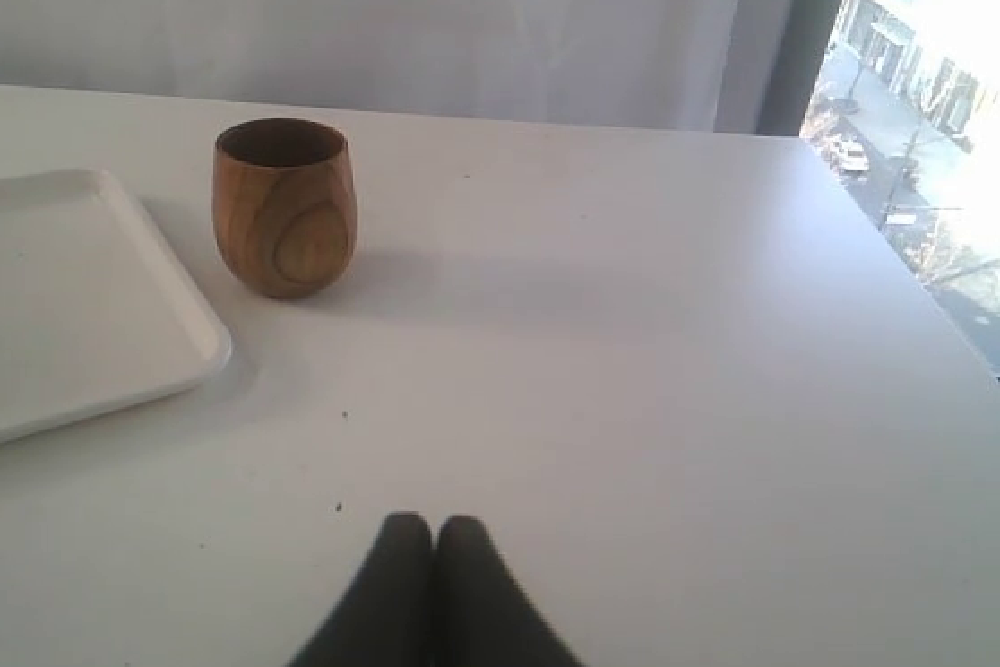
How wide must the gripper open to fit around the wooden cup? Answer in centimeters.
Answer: 7.8 cm.
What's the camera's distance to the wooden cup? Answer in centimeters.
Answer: 46.4 cm.
